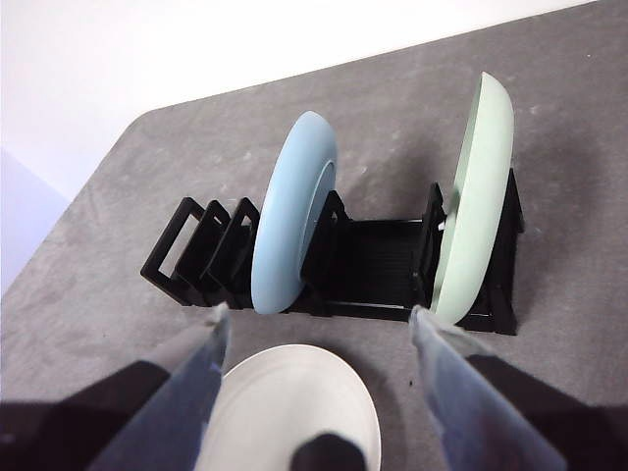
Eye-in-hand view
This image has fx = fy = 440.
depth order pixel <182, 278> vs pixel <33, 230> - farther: pixel <33, 230>
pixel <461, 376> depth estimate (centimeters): 10
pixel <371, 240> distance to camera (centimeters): 49
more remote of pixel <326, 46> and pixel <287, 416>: pixel <326, 46>
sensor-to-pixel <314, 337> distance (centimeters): 46
